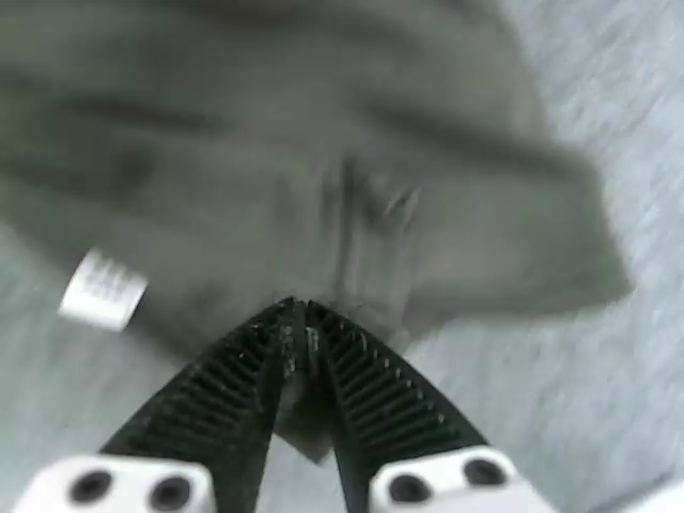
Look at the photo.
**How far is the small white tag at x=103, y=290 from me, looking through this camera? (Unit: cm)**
Maybe 16.1 centimetres.

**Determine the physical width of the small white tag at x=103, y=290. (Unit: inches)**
Roughly 0.9 inches.

